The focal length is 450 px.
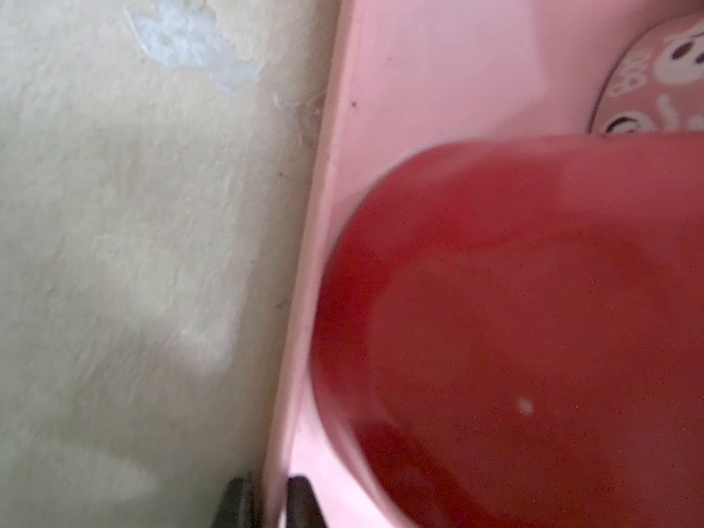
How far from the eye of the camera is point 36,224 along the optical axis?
75 millimetres

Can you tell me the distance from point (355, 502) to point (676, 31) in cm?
14.0

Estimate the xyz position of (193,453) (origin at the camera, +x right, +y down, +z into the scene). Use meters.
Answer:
(-0.034, 0.037, 0.097)

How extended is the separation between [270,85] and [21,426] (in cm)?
8.0

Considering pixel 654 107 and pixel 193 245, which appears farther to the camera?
pixel 654 107

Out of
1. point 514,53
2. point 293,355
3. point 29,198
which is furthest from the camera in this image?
point 514,53

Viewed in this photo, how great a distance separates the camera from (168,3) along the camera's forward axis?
80 mm

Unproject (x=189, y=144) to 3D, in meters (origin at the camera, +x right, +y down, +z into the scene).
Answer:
(-0.033, -0.023, 0.086)

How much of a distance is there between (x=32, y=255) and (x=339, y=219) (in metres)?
0.06

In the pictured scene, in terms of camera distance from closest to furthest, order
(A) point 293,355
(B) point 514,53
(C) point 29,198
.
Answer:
(C) point 29,198
(A) point 293,355
(B) point 514,53

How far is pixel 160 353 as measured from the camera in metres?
0.09

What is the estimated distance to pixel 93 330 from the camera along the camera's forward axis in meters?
0.08

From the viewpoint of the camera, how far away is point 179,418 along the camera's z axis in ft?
0.31

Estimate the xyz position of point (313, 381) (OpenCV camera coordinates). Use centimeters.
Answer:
(-1.0, 2.4, 10.5)

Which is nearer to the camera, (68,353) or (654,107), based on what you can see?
(68,353)

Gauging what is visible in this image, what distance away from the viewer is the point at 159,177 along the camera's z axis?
8.4 cm

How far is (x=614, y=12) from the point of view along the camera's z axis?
0.13 metres

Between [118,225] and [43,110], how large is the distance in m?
0.02

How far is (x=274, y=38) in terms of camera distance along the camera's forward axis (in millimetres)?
91

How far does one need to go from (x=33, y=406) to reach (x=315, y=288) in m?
0.06

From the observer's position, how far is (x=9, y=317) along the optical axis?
76 millimetres

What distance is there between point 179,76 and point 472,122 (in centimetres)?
7.2

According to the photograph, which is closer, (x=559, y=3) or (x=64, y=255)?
(x=64, y=255)
